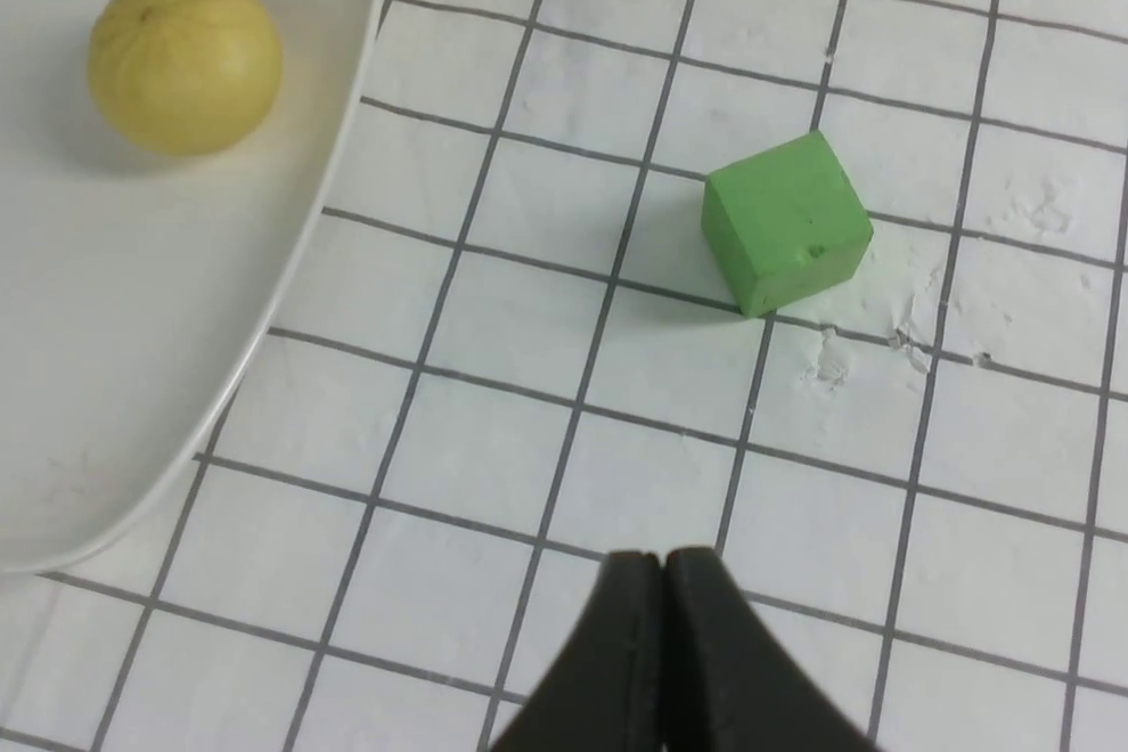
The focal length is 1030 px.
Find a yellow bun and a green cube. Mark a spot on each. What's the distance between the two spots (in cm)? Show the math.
Yellow bun: pixel (185, 60), depth: about 28.8 cm
Green cube: pixel (784, 223), depth: about 28.0 cm
Difference across the image: about 17.1 cm
Depth difference = 28.8 - 28.0 = 0.8 cm
Straight-line distance = sqrt(difference across the image^2 + depth difference^2) = sqrt(17.1^2 + 0.8^2) = 17.1 cm
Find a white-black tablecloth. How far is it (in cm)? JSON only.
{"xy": [1061, 500], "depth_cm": 29.1}
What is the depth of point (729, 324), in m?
0.310
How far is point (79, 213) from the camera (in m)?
0.319
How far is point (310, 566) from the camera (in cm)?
29.1
